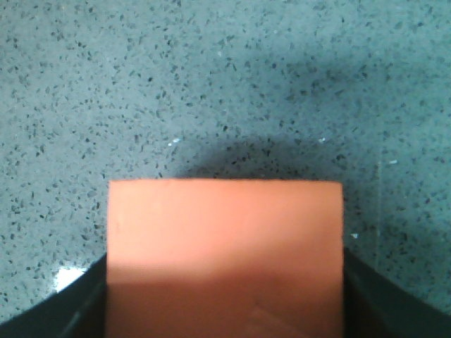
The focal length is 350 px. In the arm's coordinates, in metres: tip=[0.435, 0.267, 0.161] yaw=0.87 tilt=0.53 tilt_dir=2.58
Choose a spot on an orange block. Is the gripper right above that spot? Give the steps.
Orange block: at (213, 258)
Spot straight below the gripper: (232, 256)
Error right in the image ≈ -0.001 m
Error up in the image ≈ 0.003 m
Image right, in the arm's axes = (cos(yaw), sin(yaw)) = (cos(0.87), sin(0.87)) = (0.645, 0.764)
Image up, in the arm's axes = (-sin(yaw), cos(yaw)) = (-0.764, 0.645)
Move = error right × image right + error up × image up = -0.001 × (0.645, 0.764) + 0.003 × (-0.764, 0.645) = (-0.003, 0.001) m
New position = tip + move = (0.435, 0.267) + (-0.003, 0.001) = (0.432, 0.268) m
Length of the move = √((-0.003)² + 0.001²) = 0.003 m
Lined up (within 0.02 m)? 0.003 < 0.02, so yes
